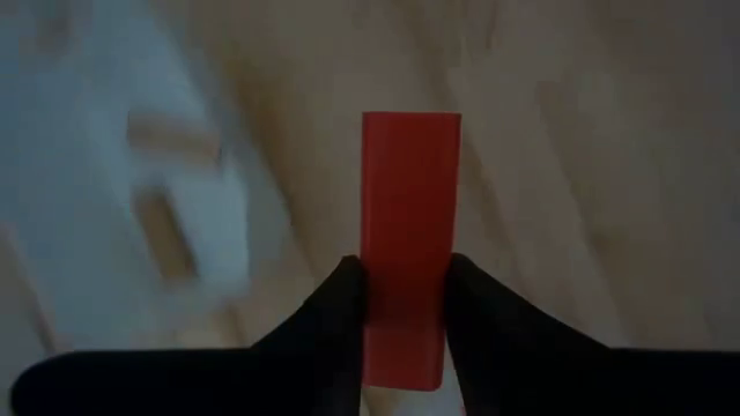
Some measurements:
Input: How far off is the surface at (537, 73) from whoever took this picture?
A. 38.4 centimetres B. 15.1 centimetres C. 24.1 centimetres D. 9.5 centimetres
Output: C. 24.1 centimetres
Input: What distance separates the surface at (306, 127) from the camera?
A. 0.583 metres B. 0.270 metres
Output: B. 0.270 metres
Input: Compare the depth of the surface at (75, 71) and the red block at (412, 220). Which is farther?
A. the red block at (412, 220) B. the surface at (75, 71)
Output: B. the surface at (75, 71)
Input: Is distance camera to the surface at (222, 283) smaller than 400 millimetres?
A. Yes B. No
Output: A. Yes
